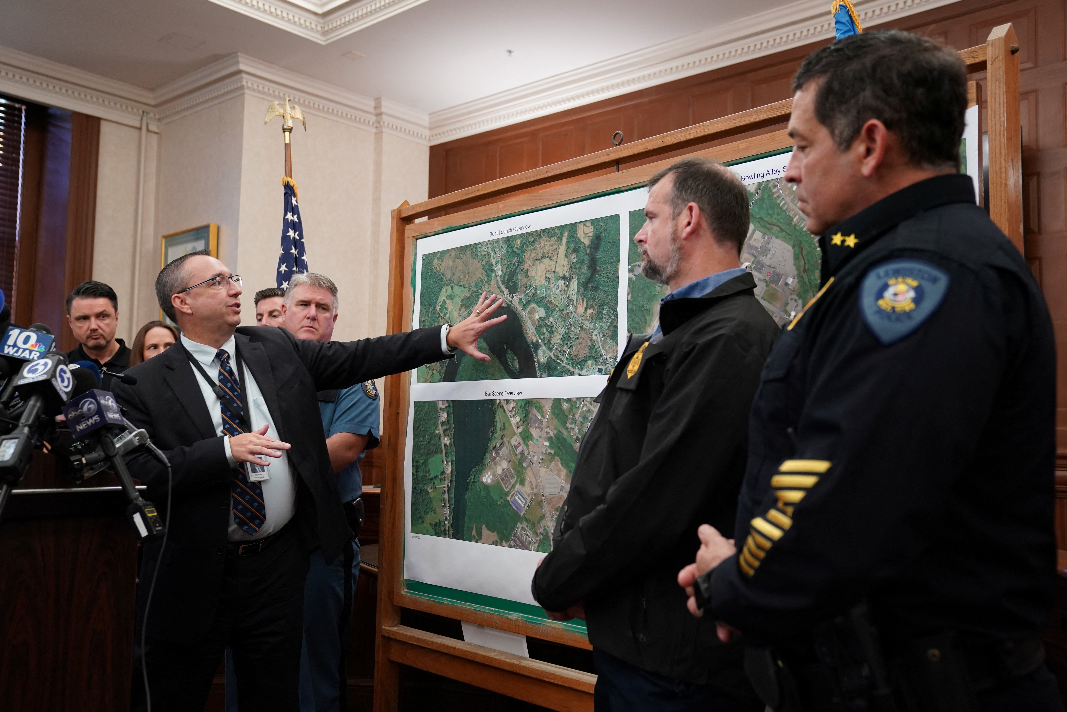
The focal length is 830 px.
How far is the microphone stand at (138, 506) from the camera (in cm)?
147.3
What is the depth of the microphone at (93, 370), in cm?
171.7
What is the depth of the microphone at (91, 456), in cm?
153.0
